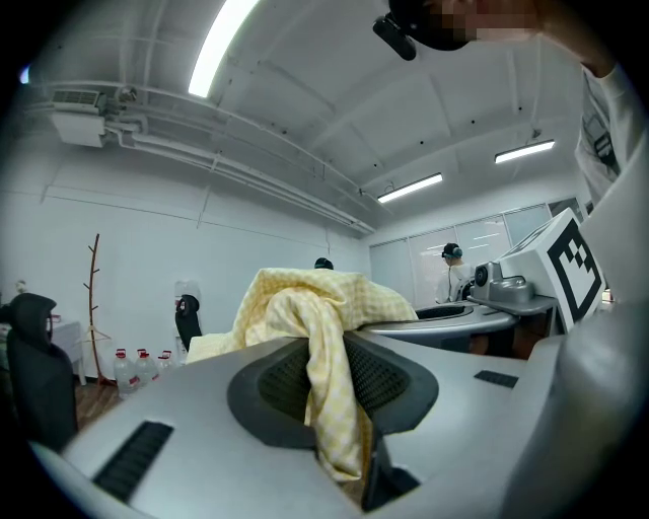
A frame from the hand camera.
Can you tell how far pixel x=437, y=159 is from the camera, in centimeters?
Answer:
240.2 centimeters
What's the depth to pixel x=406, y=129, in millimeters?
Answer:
1979 millimeters
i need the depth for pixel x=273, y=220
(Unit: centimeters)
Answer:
252.4 centimeters
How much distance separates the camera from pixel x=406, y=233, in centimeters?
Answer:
340.3 centimeters
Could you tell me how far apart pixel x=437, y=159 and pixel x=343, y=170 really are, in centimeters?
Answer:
203.8 centimeters
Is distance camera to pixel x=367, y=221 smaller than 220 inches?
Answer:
yep
